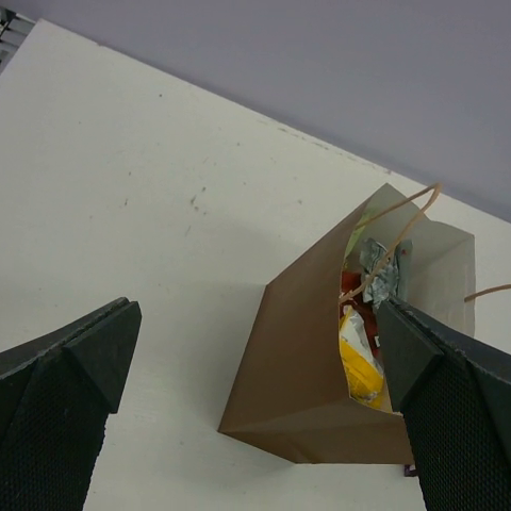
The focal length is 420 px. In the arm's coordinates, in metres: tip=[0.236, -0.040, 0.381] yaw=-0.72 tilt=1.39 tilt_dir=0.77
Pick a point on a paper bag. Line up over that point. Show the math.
Paper bag: at (292, 409)
Where the gripper would land: (125, 444)
Offset right in the picture: about 0.107 m
Offset up in the picture: about 0.011 m
Picture right, in the arm's axes = (cos(yaw), sin(yaw)) = (cos(-0.72), sin(-0.72)) = (0.752, -0.659)
Picture up, in the arm's axes = (-sin(yaw), cos(yaw)) = (0.659, 0.752)
Move = offset right * picture right + offset up * picture up = 0.107 * (0.752, -0.659) + 0.011 * (0.659, 0.752) = (0.088, -0.062) m
Goal = tip + move = (0.236, -0.040) + (0.088, -0.062) = (0.324, -0.102) m
Length of the move = sqrt(0.088^2 + (-0.062)^2) = 0.108 m
Lined up to begin with (within 0.02 m)? 0.108 >= 0.02, so no
